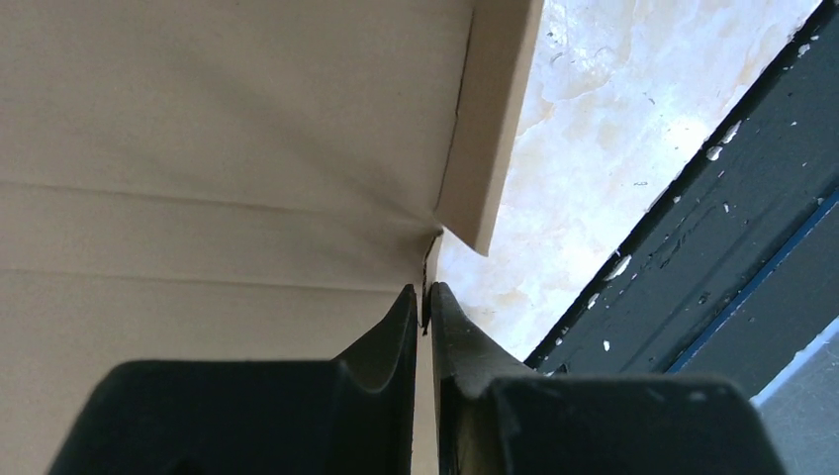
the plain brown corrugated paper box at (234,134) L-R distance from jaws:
Left 6.3 cm
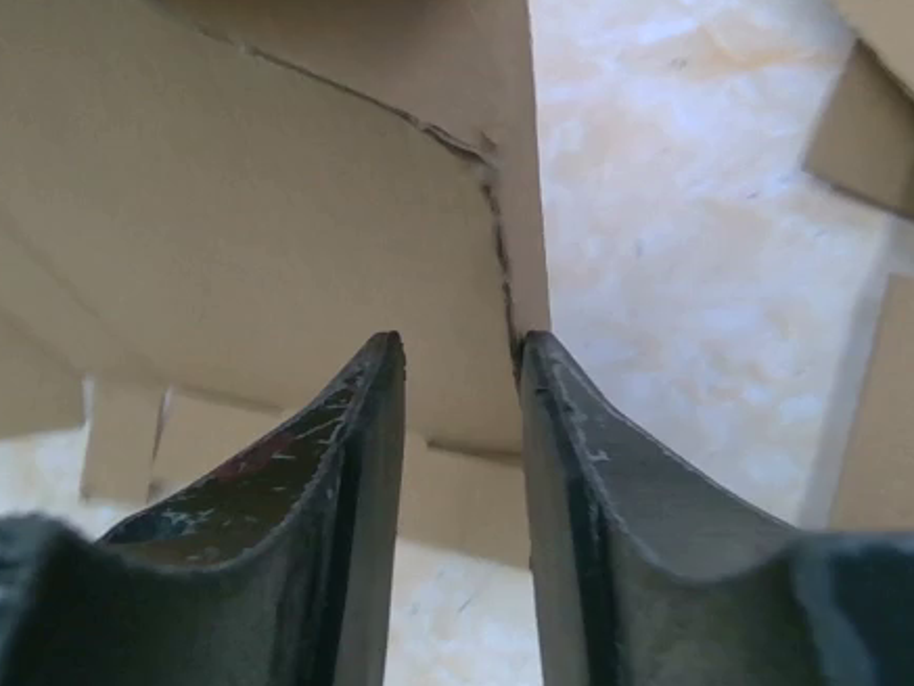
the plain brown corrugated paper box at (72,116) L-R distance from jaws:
Left 7.8 cm
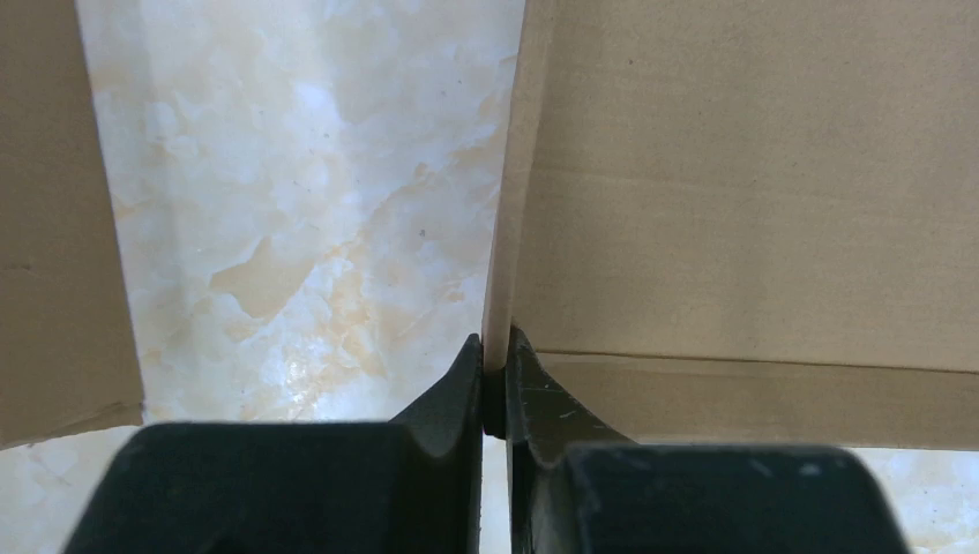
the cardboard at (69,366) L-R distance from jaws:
Left 14.7 cm
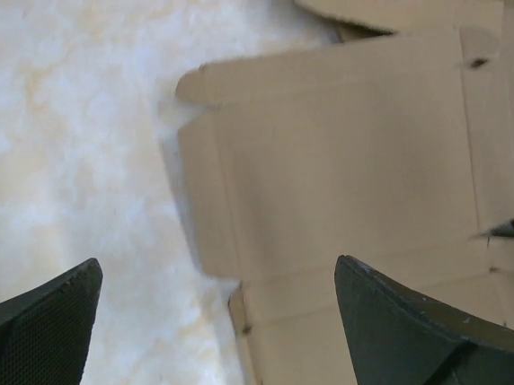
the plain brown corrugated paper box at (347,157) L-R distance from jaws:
Right 9.5 cm
